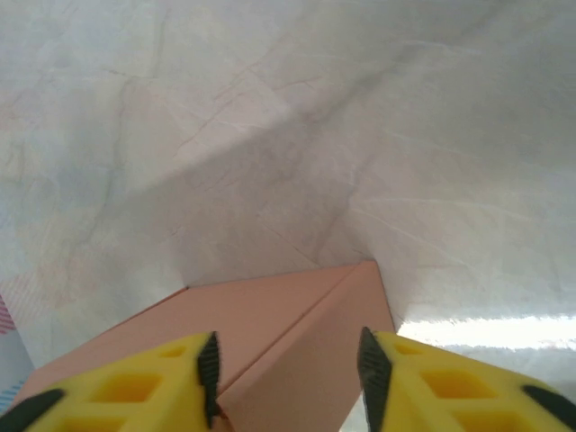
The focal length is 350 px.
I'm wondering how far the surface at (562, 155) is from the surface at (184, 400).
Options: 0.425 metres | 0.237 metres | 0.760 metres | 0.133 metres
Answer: 0.133 metres
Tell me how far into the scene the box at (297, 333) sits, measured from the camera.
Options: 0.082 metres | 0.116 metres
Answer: 0.116 metres
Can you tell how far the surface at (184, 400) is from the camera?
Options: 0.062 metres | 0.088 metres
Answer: 0.062 metres
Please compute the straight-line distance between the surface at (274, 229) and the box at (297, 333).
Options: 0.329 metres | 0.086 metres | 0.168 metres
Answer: 0.086 metres
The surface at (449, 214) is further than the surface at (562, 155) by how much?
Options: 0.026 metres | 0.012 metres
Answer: 0.026 metres
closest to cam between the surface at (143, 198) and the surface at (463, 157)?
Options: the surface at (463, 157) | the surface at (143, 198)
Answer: the surface at (463, 157)
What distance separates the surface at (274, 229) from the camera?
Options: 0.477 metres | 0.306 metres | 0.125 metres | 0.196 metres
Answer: 0.196 metres
